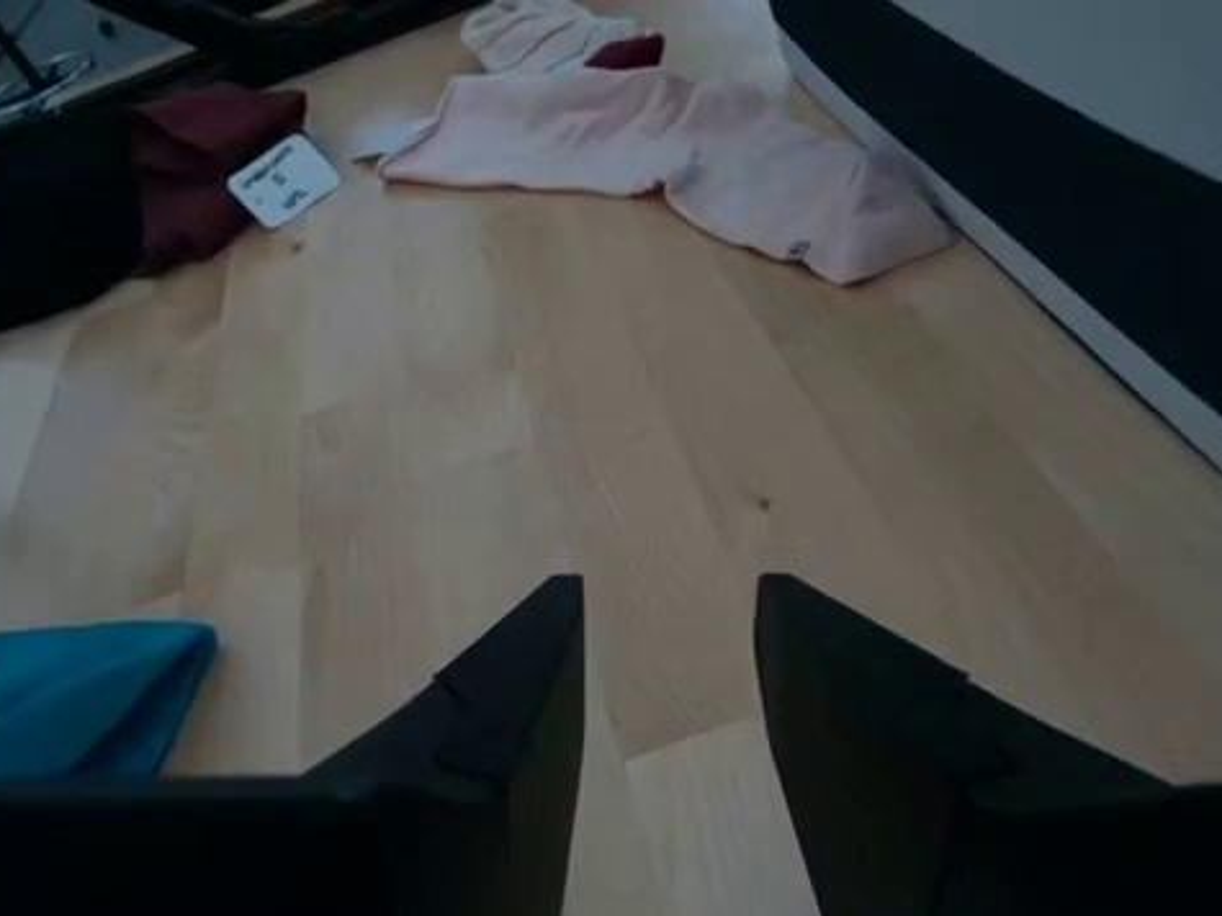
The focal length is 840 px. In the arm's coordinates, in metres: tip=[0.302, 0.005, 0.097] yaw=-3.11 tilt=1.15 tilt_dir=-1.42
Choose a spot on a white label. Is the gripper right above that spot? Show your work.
White label: at (289, 178)
Going straight down, the gripper lands at: (763, 872)
Offset right in the picture ≈ -0.198 m
Offset up in the picture ≈ 0.358 m
Picture right, in the arm's axes = (cos(yaw), sin(yaw)) = (cos(-3.11), sin(-3.11)) = (-1.000, -0.032)
Picture up, in the arm's axes = (-sin(yaw), cos(yaw)) = (0.032, -1.000)
Move = offset right × picture right + offset up × picture up = -0.198 × (-1.000, -0.032) + 0.358 × (0.032, -1.000) = (0.209, -0.352) m
Target = tip + move = (0.302, 0.005) + (0.209, -0.352) = (0.511, -0.347) m
Length of the move = √(0.209² + (-0.352)²) = 0.409 m
Lined up (within 0.02 m)? 0.409 ≥ 0.02, so no
